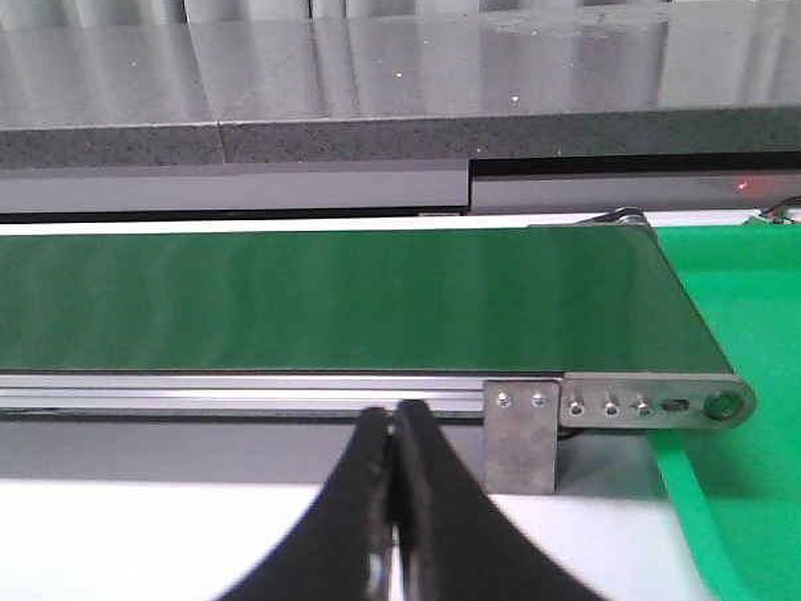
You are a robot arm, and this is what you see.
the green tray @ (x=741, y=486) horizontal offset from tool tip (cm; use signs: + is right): +16
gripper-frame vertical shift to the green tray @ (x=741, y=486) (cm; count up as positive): -13
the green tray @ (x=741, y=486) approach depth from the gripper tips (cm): 16
